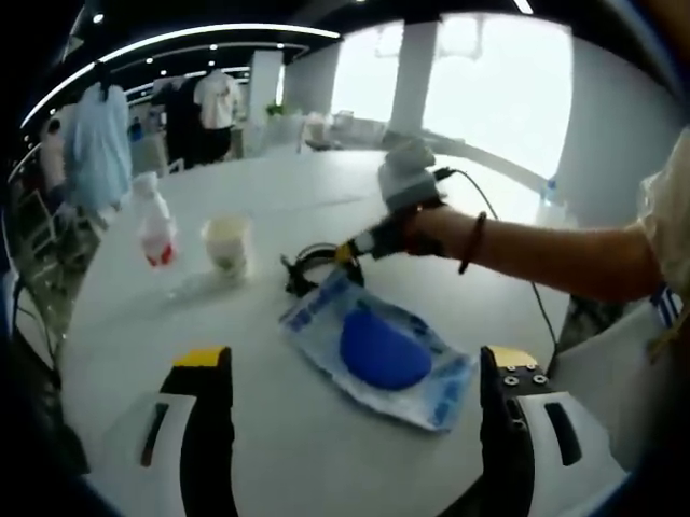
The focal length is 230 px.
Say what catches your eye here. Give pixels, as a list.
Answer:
- cable (313, 265)

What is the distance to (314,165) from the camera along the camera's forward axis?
0.85 meters

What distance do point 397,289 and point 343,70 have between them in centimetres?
454.5

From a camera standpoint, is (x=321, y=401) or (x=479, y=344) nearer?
(x=321, y=401)

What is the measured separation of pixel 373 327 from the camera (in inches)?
9.87

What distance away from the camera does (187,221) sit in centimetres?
41.4

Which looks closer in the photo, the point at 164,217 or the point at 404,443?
the point at 404,443

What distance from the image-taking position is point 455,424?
0.546 feet

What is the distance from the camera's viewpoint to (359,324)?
25.0 cm

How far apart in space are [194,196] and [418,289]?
0.63 metres

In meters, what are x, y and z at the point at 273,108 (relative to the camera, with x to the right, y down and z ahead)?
(-1.224, -2.190, 2.794)

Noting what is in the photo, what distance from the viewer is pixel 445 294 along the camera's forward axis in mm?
330

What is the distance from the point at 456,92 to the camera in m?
1.92

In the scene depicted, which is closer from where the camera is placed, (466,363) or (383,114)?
(466,363)

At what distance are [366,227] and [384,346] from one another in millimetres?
284

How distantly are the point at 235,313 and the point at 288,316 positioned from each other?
0.261 feet

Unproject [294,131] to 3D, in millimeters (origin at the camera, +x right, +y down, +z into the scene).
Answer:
(-579, -1180, 1951)

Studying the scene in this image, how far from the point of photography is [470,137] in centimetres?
201.2
